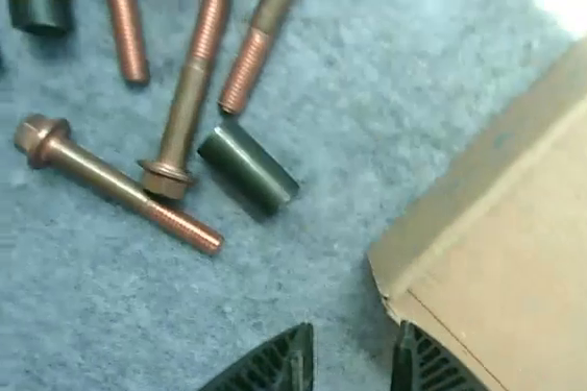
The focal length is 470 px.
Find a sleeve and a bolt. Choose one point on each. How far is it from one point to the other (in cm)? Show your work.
Sleeve: at (248, 169), depth ≈ 16.3 cm
Bolt: at (115, 182), depth ≈ 16.6 cm
Gap across the image ≈ 4.8 cm
Depth gap = 16.6 - 16.3 = 0.3 cm
Straight-line distance = √(gap across the image² + depth gap²) = √(4.8² + 0.3²) = 4.8 cm
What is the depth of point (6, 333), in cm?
18.5
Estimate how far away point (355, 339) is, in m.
0.20
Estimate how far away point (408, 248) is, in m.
0.15
